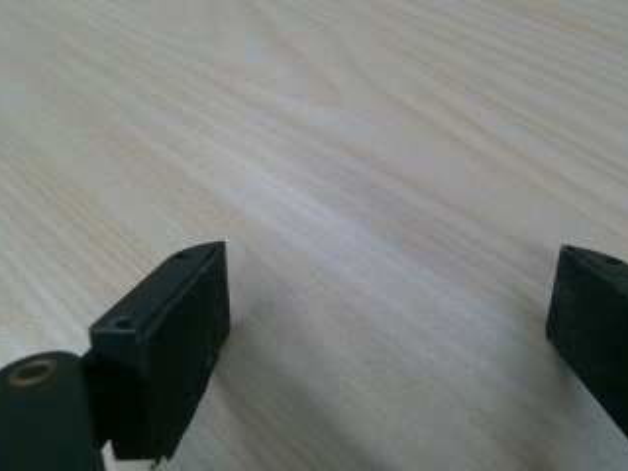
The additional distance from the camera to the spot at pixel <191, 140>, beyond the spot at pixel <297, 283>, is 25 mm.
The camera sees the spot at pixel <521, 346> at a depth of 100 mm.
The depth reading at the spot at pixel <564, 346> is 89 mm.
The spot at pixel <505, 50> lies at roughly 149 mm from the camera.
